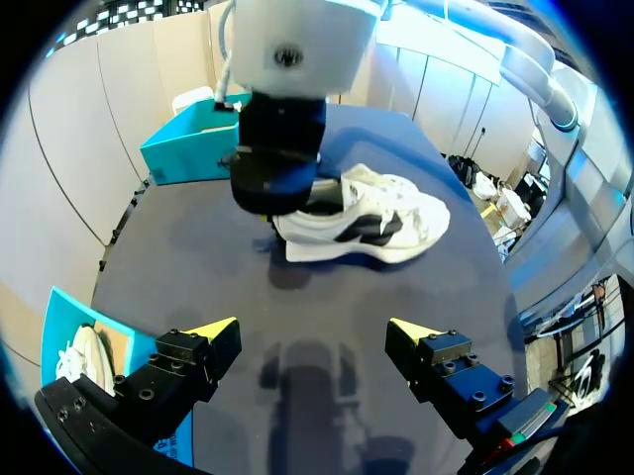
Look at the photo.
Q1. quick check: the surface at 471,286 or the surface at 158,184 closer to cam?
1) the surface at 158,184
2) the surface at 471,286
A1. 2

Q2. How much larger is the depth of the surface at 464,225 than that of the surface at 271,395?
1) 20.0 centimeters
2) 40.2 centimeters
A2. 1

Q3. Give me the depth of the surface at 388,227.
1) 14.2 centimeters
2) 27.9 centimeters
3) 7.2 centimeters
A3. 2

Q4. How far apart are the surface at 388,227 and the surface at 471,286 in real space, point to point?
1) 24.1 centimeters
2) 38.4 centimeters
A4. 1

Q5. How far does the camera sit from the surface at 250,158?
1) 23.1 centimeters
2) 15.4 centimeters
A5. 2

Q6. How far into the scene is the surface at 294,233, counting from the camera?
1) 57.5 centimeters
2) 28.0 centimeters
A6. 2

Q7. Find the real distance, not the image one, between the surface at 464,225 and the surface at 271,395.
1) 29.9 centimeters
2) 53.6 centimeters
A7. 2

